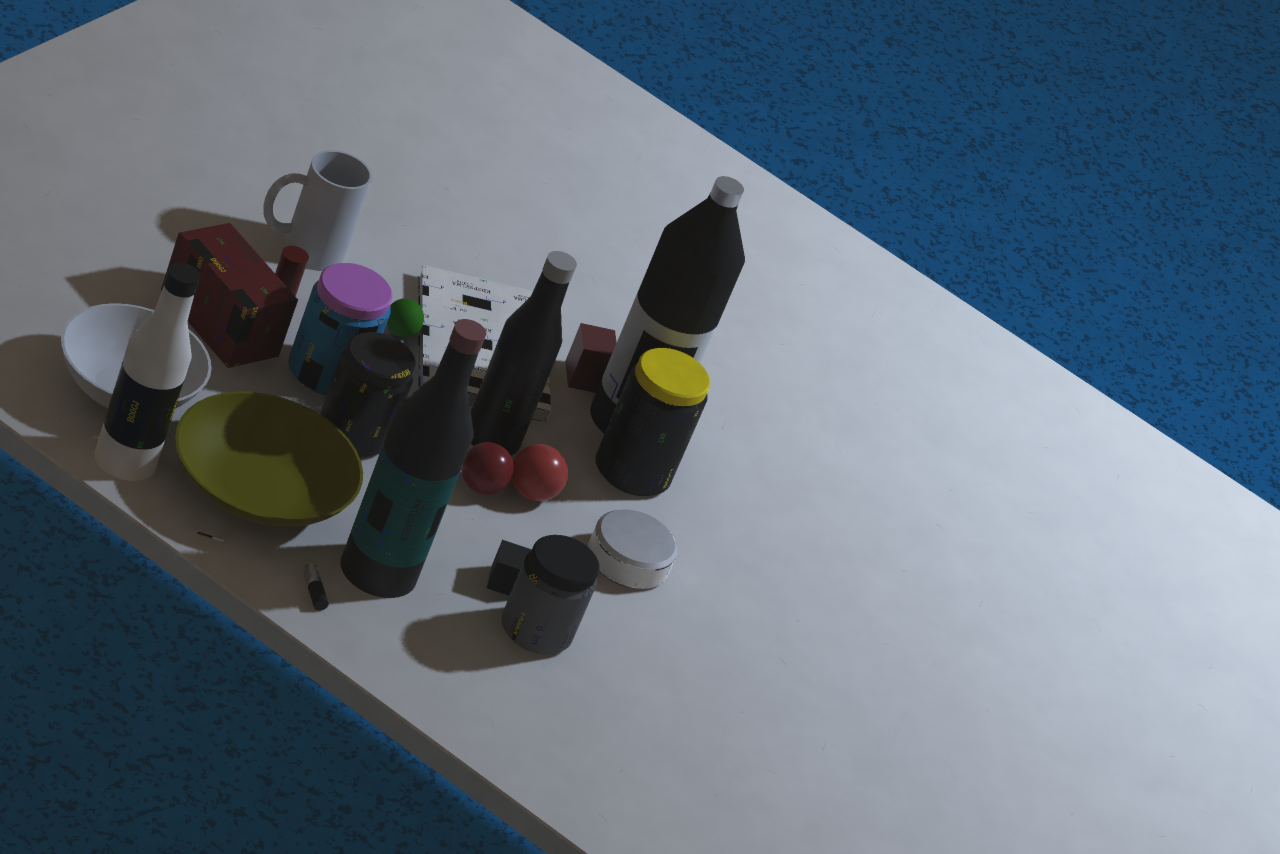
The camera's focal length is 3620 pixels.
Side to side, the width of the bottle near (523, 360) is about 0.06m.
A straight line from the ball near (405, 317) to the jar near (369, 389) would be 0.22m long.
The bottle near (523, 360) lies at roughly 3.57m from the camera.
